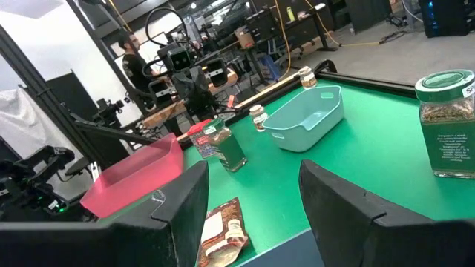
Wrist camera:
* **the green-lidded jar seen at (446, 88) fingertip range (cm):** 22
